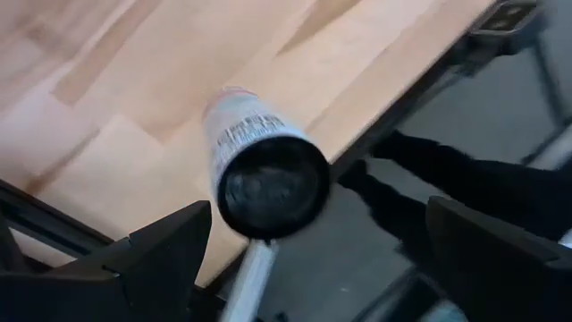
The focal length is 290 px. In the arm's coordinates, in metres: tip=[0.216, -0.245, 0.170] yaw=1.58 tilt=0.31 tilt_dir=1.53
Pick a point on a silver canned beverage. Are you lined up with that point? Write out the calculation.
Silver canned beverage: pixel (269, 165)
Going straight down, the gripper lands at: (290, 182)
Error right in the picture: about -0.009 m
Error up in the picture: about 0.010 m
Picture right, in the arm's axes = (cos(yaw), sin(yaw)) = (cos(1.58), sin(1.58)) = (-0.009, 1.000)
Picture up, in the arm's axes = (-sin(yaw), cos(yaw)) = (-1.000, -0.009)
Move = error right * picture right + error up * picture up = -0.009 * (-0.009, 1.000) + 0.010 * (-1.000, -0.009) = (-0.010, -0.009) m
Target = tip + move = (0.216, -0.245) + (-0.010, -0.009) = (0.206, -0.254) m
Distance to move = sqrt((-0.010)^2 + (-0.009)^2) = 0.013 m
Lined up (within 0.02 m)? 0.013 < 0.02, so yes
